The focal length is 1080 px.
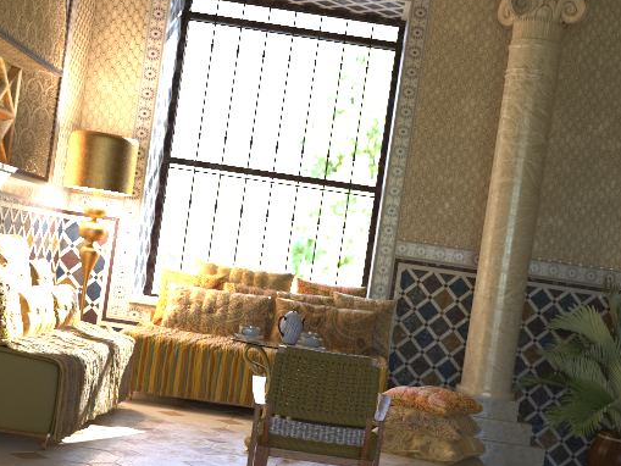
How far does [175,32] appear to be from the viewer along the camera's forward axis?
1356 centimetres

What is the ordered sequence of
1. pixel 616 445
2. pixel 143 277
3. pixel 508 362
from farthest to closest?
pixel 143 277 > pixel 508 362 > pixel 616 445

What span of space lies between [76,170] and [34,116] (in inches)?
27.7

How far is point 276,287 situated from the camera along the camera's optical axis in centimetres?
1260

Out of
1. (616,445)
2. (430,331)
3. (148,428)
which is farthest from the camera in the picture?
(430,331)

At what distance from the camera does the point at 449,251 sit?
12.8 meters

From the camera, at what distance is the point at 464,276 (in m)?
12.8

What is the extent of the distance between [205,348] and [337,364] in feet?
17.4

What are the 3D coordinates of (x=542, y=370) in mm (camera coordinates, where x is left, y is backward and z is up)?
(-2775, -12739, -1642)

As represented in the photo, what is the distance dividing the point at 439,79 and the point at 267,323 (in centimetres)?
355

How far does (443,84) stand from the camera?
12894mm

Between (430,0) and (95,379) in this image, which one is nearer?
(95,379)

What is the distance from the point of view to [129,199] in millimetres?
12938

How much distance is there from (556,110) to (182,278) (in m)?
4.84

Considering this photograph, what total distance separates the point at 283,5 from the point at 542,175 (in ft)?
13.5

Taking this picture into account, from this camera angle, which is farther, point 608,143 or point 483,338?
point 608,143

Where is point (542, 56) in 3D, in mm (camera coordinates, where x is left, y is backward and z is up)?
(-2563, -11942, 1942)

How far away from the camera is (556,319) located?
11.7 m

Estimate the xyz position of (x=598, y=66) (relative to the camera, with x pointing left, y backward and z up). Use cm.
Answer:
(-343, -1285, 198)

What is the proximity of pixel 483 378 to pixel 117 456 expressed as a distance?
4.80 metres

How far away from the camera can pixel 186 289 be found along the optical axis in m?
12.2

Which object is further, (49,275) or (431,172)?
(431,172)

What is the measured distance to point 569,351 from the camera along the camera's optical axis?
1103 centimetres
